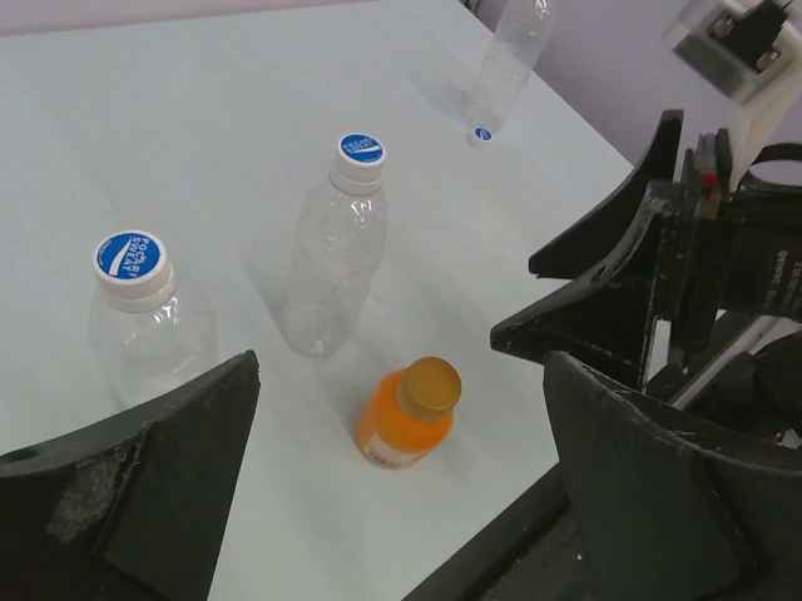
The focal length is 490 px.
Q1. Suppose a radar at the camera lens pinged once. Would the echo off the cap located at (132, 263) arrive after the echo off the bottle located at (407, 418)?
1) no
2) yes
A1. 1

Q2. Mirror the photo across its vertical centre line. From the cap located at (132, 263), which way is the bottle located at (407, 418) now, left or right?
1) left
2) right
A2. 1

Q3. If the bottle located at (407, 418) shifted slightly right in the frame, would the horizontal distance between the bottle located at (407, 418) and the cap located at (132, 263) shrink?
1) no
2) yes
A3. 1

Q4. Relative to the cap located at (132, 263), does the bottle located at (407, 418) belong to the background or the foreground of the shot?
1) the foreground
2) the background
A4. 2

